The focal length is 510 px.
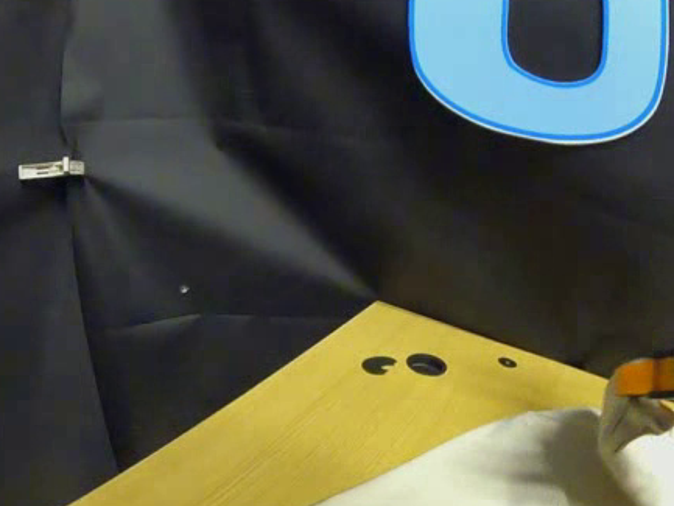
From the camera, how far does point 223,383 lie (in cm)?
80.0

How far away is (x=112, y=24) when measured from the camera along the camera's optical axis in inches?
24.88

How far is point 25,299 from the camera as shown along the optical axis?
2.009 feet

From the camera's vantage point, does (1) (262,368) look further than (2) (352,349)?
Yes

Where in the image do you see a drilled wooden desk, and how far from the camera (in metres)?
[279,436], 0.461 metres

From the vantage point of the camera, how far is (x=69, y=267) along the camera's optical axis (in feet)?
2.181

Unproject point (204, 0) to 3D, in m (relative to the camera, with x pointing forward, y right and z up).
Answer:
(0.665, -0.186, 0.453)

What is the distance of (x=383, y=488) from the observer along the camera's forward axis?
1.313 feet

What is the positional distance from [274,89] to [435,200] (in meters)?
0.288

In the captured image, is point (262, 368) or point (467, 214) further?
point (262, 368)

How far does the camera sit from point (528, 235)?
611mm

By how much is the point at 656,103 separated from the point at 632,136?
55 mm

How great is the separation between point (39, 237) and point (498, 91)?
64.2cm

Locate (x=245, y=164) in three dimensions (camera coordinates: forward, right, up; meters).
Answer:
(0.755, -0.139, 0.159)

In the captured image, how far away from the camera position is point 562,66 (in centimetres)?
48.8

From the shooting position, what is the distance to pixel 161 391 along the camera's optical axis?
76.6 cm

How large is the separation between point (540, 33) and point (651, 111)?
0.504ft
